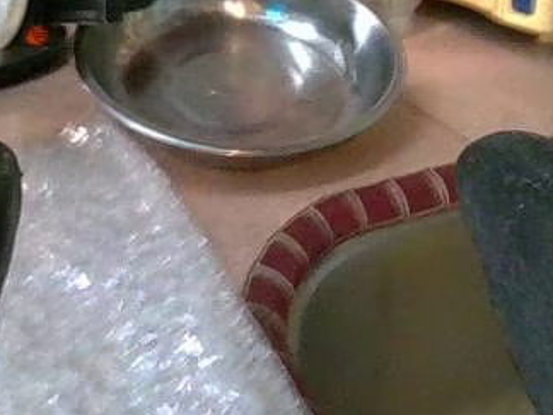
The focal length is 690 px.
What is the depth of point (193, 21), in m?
0.39
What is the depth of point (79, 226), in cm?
25.4
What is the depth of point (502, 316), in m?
0.09
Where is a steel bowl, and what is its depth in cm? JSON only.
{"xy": [253, 65], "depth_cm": 38.2}
